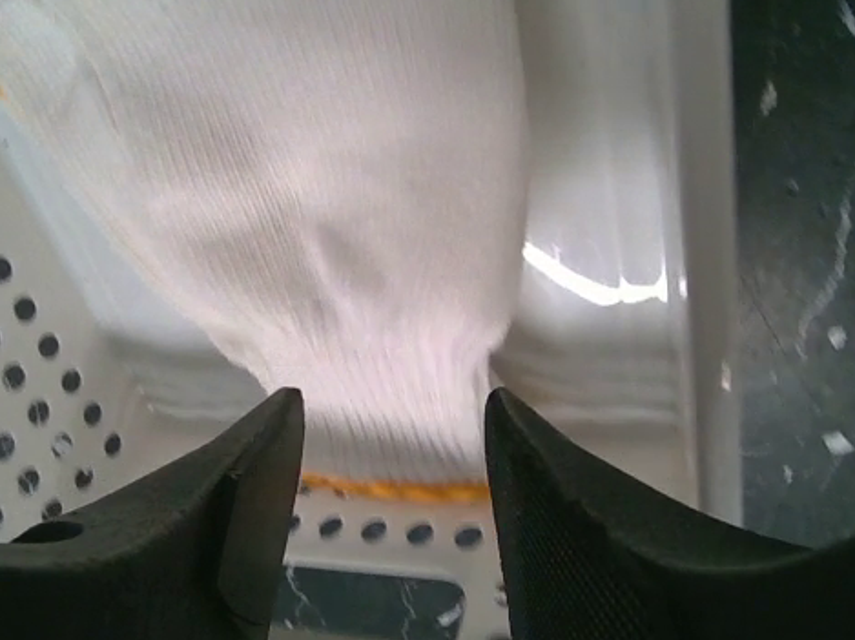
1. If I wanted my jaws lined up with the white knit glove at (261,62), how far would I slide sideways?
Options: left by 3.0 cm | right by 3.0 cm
left by 3.0 cm
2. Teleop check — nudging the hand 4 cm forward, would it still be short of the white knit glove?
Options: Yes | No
Yes
